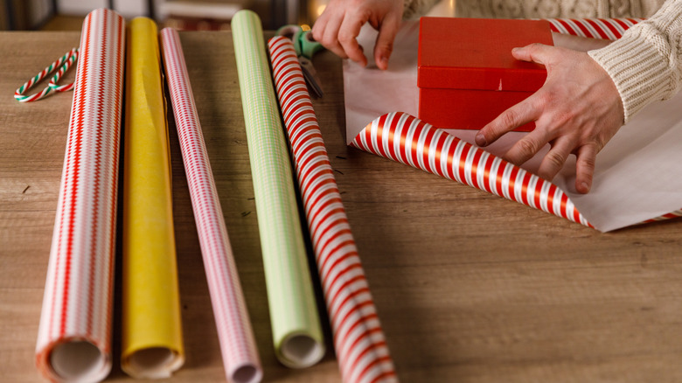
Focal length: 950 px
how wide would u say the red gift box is Looks like 20 cm.
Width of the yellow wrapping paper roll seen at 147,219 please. It measures about 6 cm.
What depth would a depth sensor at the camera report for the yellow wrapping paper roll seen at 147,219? Depth: 116 cm.
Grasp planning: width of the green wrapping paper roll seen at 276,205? Best guess: 5 cm.
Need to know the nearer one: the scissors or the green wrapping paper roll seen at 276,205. The green wrapping paper roll, by the look of it.
